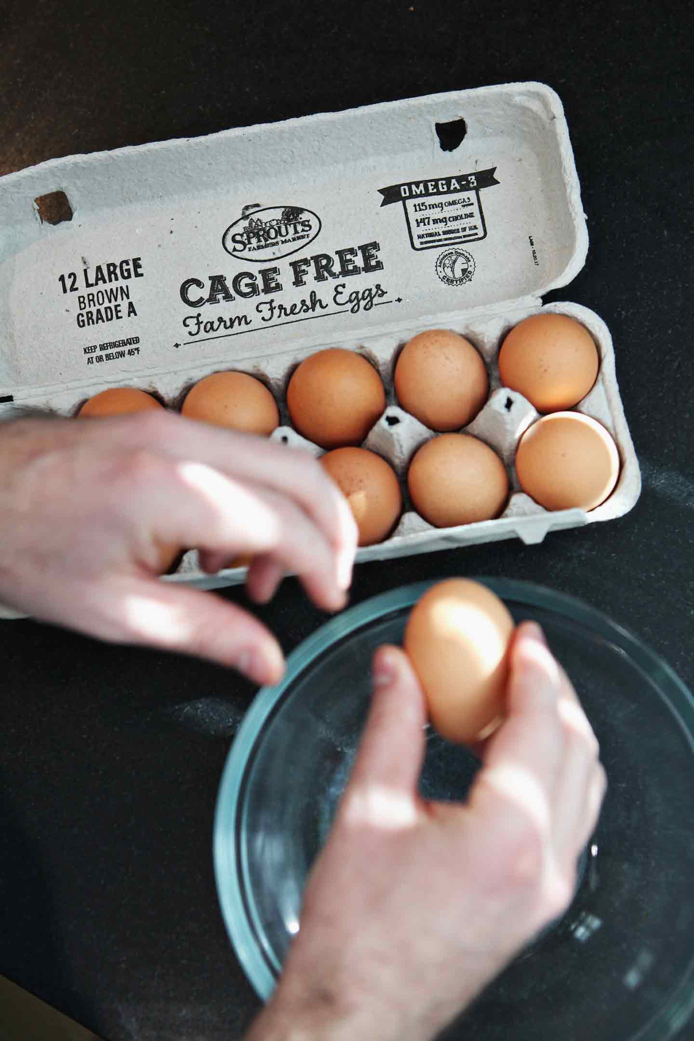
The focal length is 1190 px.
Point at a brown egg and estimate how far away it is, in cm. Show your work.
Location: (460, 656)
Edges: (454, 579), (468, 741)
Span in the image = sqrt((468 - 454)^2 + (741 - 579)^2) = 163 px
Physical span: about 5.7 cm
Distance from the camera = focal length * physical span / span in the image = 1190 * 5.7 / 163 = 41.6 cm
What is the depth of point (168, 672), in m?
0.549
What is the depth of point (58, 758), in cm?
54.8
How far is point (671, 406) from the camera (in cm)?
55.8
